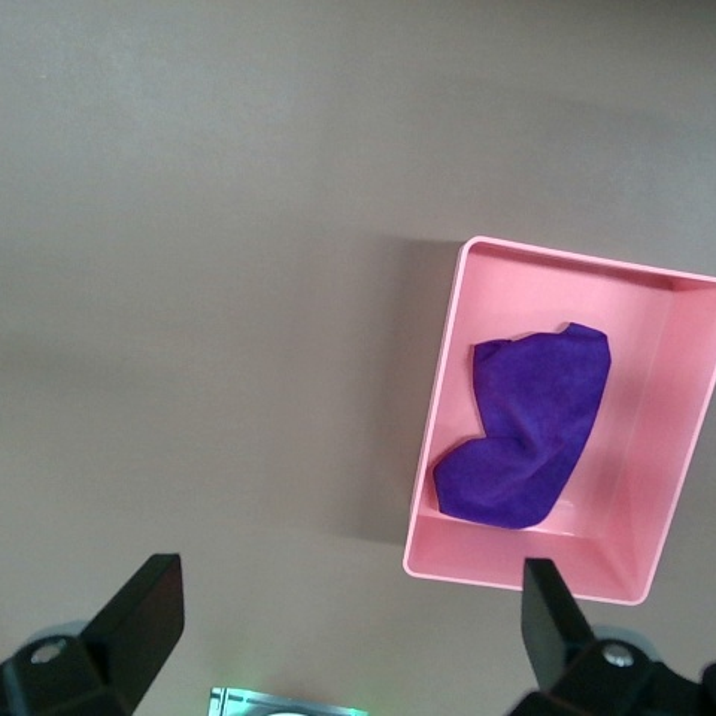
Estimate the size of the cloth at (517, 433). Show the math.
Real size ≈ 21.8 cm
Edge pixels: (488, 524), (551, 333)
Size in the image = √((551 − 488)² + (524 − 333)²) = 201 px
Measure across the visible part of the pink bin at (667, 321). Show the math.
Real size ≈ 24.6 cm
Edge pixels: (432, 401), (693, 451)
Size in the image = √((693 − 432)² + (451 − 401)²) = 266 px
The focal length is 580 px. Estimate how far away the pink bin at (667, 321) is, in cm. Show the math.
Depth = focal length × real size / size in the image = 580 × 24.6 / 266 = 53.6 cm
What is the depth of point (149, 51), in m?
0.514
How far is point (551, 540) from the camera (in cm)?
63.1
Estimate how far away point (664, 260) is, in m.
0.566
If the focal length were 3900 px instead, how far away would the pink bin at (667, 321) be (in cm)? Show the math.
Depth = focal length × real size / size in the image = 3900 × 24.6 / 266 = 360.7 cm
